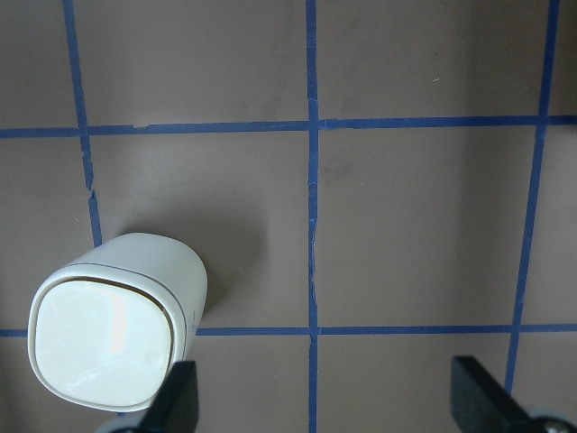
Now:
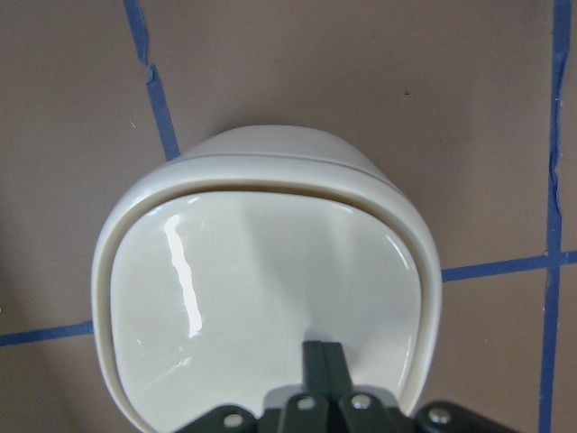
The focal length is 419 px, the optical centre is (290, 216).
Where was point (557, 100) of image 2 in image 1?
[312, 242]
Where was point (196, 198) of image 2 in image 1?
[76, 282]
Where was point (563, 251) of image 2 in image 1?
[318, 326]
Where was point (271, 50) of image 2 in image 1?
[158, 194]
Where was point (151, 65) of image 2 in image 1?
[92, 190]
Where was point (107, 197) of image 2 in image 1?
[56, 256]
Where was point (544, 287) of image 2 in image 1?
[308, 346]
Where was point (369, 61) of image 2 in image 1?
[210, 207]
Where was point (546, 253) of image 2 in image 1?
[308, 326]
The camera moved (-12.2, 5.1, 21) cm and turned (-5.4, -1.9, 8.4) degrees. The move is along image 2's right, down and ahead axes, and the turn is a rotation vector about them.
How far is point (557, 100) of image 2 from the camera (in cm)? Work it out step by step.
In image 1: (312, 242)
Lens distortion: small
With the camera's turn undone = (312, 242) rotated by (5.4, 1.9, -8.4) degrees = (327, 198)
Parallax in x = 327 - 557 = -230 px
Pixels from centre = 327 - 290 = 37 px
Depth = (focal length * move right - pixels from centre * move ahead) / parallax = (419 * (-12.2) - 37 * 21) / (-230) = (-5111.8 - 777) / (-230) = -5888.8 / (-230) = 25.6 cm
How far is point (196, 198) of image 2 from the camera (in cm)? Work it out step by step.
In image 1: (76, 282)
Lens distortion: small
With the camera's turn undone = (76, 282) rotated by (5.4, 1.9, -8.4) degrees = (105, 270)
Parallax in x = 105 - 196 = -91 px
Pixels from centre = 105 - 290 = -185 px
Depth = (focal length * move right - pixels from centre * move ahead) / parallax = (419 * (-12.2) - (-185) * 21) / (-91) = (-5111.8 - (-3885)) / (-91) = -1226.8 / (-91) = 13.5 cm
